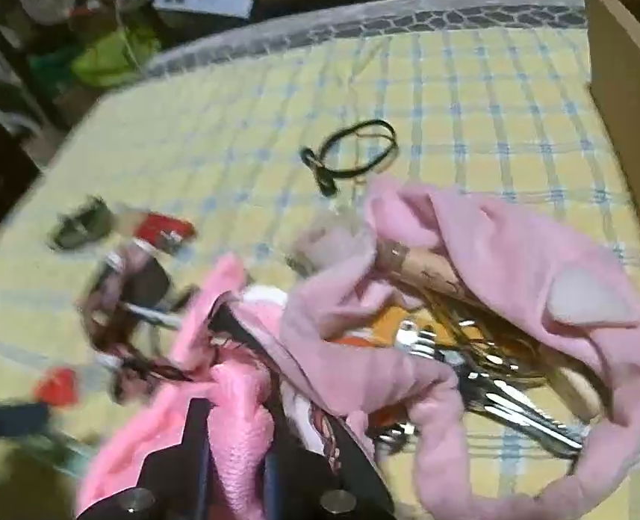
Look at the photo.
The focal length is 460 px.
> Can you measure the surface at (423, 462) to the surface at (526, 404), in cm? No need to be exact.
5 cm
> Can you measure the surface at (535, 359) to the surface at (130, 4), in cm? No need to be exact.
126 cm
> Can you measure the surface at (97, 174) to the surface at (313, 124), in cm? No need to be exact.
21 cm
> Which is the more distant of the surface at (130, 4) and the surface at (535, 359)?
The surface at (130, 4)
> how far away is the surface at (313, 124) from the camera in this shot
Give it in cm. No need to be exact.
34 cm
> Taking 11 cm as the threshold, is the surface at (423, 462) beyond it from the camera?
Yes
